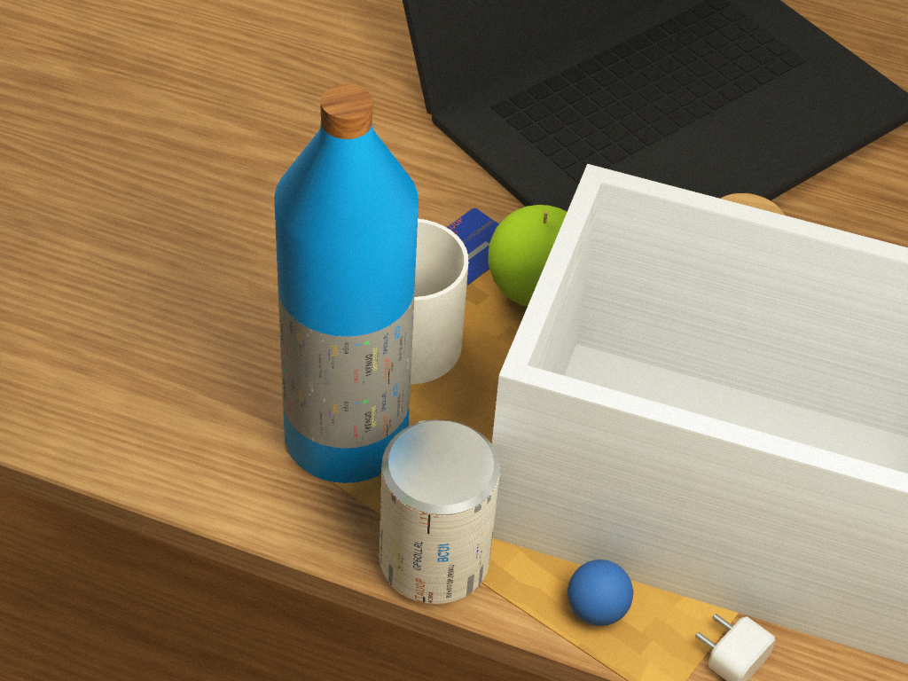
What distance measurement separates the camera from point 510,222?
1.287 metres

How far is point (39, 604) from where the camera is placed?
6.219 ft

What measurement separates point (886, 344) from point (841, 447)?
9.1 centimetres

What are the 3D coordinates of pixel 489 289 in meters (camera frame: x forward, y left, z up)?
(1.331, -0.027, 0.039)

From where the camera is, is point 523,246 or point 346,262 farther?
point 523,246

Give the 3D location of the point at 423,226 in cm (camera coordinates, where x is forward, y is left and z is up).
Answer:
(124.9, 2.2, 8.2)

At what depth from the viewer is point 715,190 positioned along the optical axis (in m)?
1.397

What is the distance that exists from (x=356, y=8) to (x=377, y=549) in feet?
1.899

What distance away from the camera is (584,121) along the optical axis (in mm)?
1442

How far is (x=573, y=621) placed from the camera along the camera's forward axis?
114.0 cm

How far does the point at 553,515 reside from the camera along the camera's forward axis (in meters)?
1.139

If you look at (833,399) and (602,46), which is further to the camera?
(602,46)

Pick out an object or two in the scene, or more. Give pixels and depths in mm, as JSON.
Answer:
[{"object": "bottle", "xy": [345, 293], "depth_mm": 1057}, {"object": "laptop", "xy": [645, 92], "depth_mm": 1470}]

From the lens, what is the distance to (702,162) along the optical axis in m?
1.418

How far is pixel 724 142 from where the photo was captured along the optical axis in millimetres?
1436

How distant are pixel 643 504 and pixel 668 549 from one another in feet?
0.146

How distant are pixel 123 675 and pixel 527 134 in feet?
2.578

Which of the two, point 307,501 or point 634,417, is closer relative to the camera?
point 634,417
